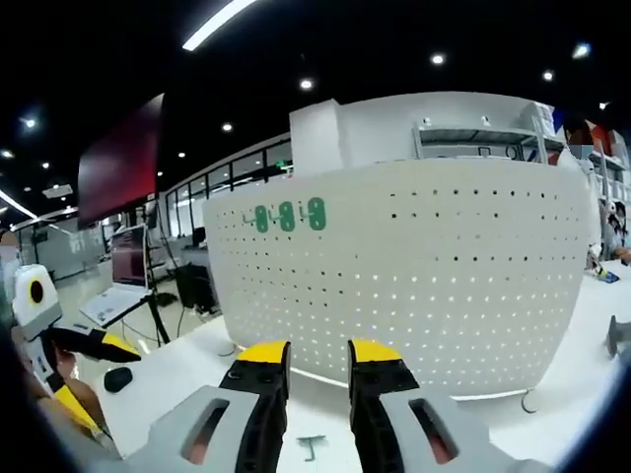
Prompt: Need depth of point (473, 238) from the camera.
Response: approximately 19.4 cm

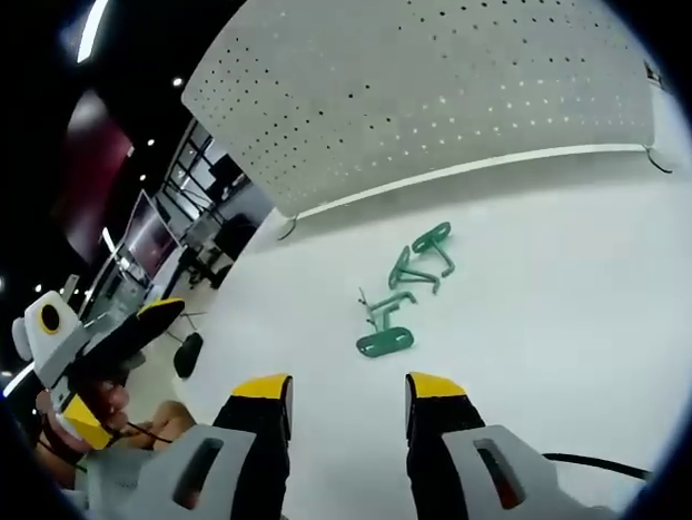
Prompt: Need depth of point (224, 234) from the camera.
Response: approximately 235.3 cm

